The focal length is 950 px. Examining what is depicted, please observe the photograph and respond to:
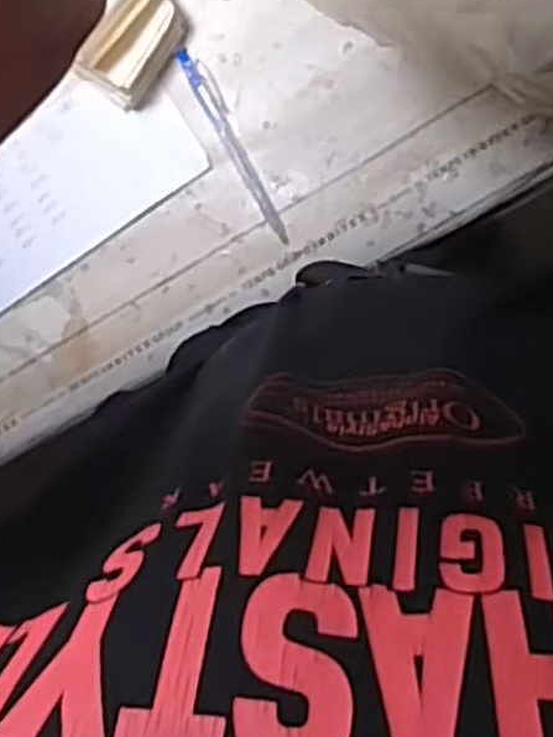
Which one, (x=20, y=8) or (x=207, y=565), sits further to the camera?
(x=207, y=565)

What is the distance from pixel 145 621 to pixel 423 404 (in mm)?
149

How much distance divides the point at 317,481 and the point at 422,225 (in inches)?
12.54

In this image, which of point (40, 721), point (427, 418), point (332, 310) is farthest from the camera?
point (332, 310)

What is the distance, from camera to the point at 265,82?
61.9 centimetres

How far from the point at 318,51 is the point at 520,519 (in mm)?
390

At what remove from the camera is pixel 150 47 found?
58.2 centimetres

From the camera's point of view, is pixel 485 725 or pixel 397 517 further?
pixel 397 517

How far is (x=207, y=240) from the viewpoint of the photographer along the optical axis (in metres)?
0.64

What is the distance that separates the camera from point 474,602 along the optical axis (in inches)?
11.41

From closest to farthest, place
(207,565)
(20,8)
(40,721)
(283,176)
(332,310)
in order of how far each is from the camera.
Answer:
(20,8)
(40,721)
(207,565)
(332,310)
(283,176)

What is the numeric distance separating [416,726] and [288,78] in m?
0.46

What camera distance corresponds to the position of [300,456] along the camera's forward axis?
0.36 meters

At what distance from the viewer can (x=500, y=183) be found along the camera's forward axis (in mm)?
612

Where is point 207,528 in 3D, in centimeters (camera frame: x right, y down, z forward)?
(-2.3, 5.4, 32.3)

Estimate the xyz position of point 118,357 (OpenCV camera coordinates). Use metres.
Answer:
(-0.109, -0.008, 0.660)

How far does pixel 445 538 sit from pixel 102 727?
12.3 cm

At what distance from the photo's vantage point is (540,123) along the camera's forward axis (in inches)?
23.93

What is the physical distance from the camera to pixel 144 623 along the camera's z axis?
0.951 feet

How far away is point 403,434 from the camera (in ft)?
1.22

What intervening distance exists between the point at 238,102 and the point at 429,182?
0.14 m

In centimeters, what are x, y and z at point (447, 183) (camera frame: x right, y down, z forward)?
(11.1, -12.0, 61.1)

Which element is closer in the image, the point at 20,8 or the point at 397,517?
the point at 20,8
